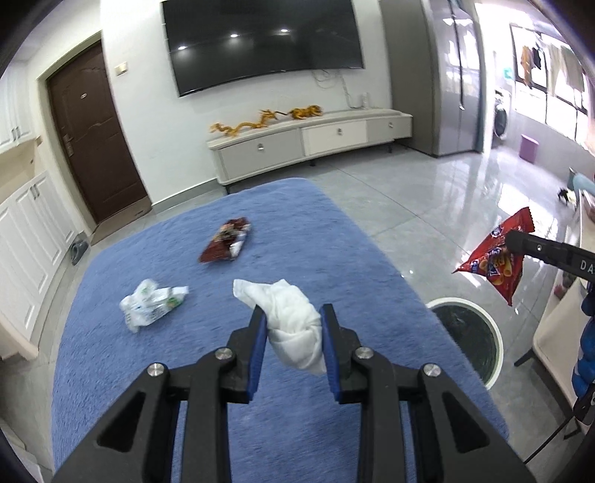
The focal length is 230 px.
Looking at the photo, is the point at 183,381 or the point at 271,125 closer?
the point at 183,381

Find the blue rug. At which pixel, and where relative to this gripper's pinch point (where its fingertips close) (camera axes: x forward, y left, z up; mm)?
(335, 242), offset (190, -57, 47)

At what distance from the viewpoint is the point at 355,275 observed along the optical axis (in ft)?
0.881

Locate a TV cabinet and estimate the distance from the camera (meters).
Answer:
[309, 145], 1.553 meters

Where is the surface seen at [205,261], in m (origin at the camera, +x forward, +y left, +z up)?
(0.313, 0.129, -0.016)

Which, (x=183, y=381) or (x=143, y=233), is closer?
(x=183, y=381)

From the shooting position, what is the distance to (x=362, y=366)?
7.0cm

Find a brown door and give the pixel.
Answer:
(93, 138)

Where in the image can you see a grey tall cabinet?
(435,74)

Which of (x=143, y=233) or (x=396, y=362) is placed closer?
(x=396, y=362)

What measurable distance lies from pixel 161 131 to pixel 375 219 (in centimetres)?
157.2

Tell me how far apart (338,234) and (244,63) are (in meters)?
1.610

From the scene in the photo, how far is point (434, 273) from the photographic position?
79.9 cm

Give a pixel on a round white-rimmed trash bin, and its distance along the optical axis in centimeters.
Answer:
(469,334), 40.9 centimeters

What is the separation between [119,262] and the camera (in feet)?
1.228

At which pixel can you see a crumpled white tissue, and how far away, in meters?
(294, 327), 0.105 meters

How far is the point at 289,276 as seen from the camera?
28.4 cm

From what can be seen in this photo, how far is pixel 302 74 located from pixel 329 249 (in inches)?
70.72

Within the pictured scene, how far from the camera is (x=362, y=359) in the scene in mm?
72

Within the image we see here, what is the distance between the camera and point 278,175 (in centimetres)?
172.1

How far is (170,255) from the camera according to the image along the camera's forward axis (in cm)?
35.9

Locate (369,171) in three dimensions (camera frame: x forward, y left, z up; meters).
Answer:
(1.589, -0.560, 0.596)

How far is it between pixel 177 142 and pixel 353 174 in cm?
133.2
